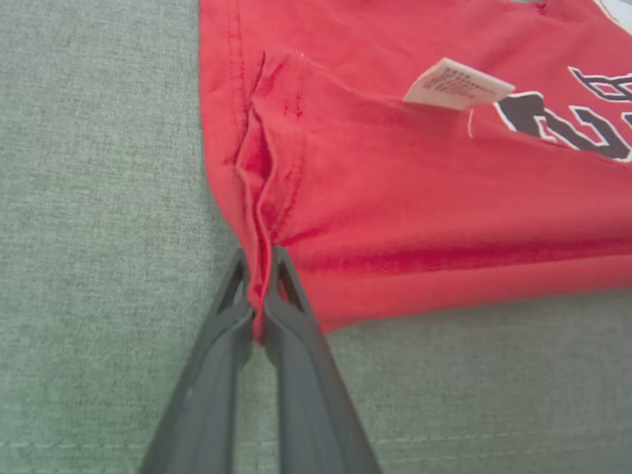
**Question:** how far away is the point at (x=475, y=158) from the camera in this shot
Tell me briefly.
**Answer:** 17.0 centimeters from the camera.

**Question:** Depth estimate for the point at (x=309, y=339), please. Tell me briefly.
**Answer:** 7.3 centimeters from the camera.

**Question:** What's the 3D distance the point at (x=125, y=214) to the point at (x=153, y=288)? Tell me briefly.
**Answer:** Straight line: 2.7 centimeters.

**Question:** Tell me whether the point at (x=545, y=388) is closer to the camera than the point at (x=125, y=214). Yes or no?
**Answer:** No.

